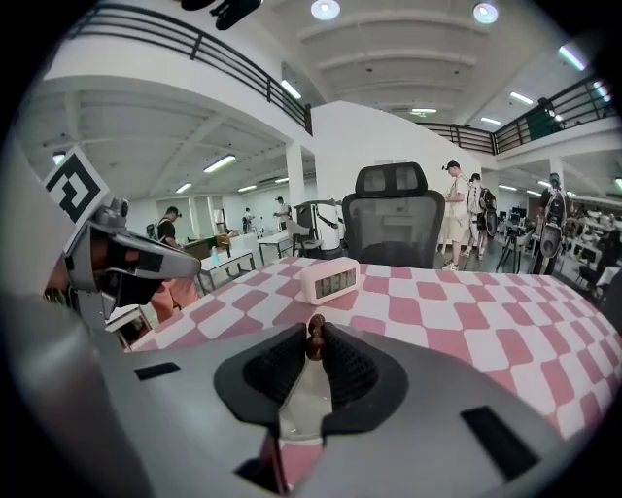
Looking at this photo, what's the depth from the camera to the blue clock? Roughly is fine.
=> The camera can't see the blue clock from here.
